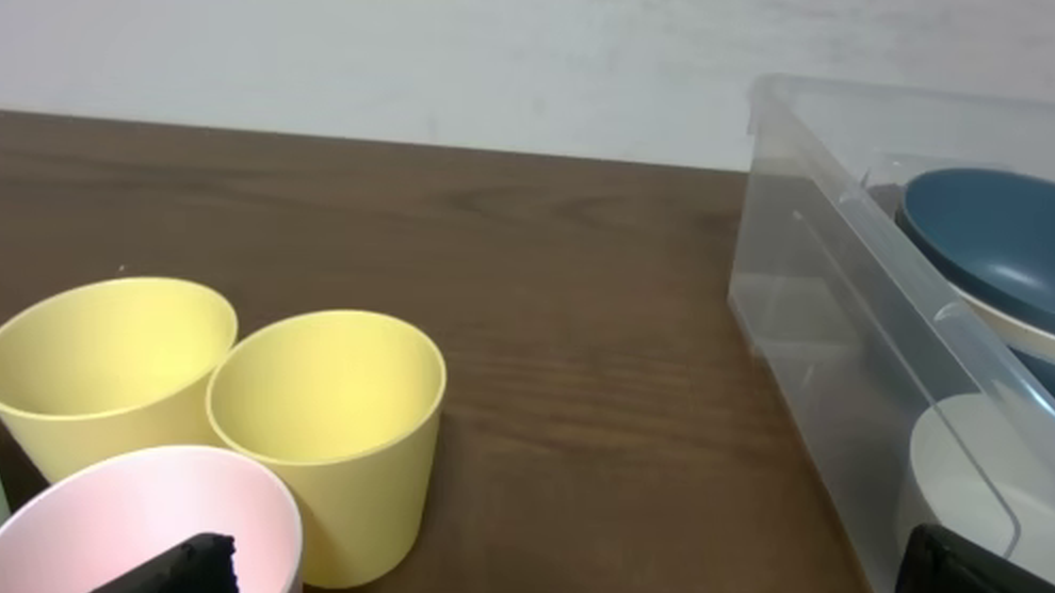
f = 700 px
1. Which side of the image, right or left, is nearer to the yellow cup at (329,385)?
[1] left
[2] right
1
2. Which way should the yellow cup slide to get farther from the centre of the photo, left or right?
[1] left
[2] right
1
